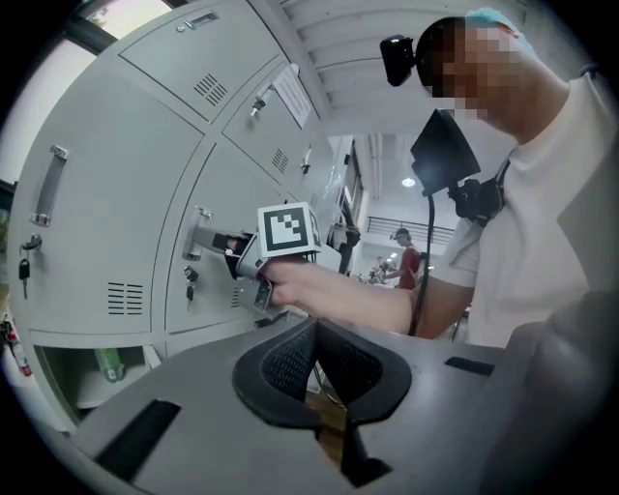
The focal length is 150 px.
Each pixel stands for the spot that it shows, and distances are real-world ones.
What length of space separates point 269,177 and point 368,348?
0.471 m

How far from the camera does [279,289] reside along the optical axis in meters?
0.198

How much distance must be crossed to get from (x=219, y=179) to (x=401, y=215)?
662.1cm

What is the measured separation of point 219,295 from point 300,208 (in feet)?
1.044

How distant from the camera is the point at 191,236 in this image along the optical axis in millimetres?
250

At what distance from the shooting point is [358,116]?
115.0cm

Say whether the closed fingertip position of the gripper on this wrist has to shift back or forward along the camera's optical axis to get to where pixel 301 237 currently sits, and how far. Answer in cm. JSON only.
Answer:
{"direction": "forward", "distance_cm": 7.1}

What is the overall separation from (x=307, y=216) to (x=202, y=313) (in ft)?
1.130

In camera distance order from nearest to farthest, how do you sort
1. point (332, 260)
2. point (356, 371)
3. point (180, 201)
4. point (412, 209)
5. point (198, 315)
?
point (356, 371)
point (180, 201)
point (198, 315)
point (332, 260)
point (412, 209)

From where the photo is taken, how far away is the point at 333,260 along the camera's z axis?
1.002 m

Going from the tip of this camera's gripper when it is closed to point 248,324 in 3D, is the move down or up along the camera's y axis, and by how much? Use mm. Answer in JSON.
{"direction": "down", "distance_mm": 206}

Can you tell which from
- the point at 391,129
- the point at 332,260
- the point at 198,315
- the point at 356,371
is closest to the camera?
the point at 356,371

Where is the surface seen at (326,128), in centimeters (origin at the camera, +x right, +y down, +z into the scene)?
(14.2, -135.5, 138.9)

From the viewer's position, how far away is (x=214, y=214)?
28.7 centimetres

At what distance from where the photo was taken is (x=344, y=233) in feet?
5.606

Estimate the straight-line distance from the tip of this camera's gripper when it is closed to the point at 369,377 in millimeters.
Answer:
59

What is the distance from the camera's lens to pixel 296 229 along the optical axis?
18.1cm

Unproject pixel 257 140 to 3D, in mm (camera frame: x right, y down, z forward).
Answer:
(-156, -298, 341)

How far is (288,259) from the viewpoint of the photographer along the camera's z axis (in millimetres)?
197

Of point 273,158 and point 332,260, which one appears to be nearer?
point 273,158

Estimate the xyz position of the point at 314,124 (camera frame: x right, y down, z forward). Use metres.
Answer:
(0.005, -0.571, 0.561)

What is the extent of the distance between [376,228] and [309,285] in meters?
6.468

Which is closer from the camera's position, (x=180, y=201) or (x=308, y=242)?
(x=308, y=242)

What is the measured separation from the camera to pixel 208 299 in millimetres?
301

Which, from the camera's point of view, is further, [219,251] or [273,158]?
[273,158]

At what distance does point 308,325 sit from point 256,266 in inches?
4.27

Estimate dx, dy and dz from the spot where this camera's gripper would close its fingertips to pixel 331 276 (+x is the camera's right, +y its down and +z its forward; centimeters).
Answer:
(1.6, -1.3, 8.7)
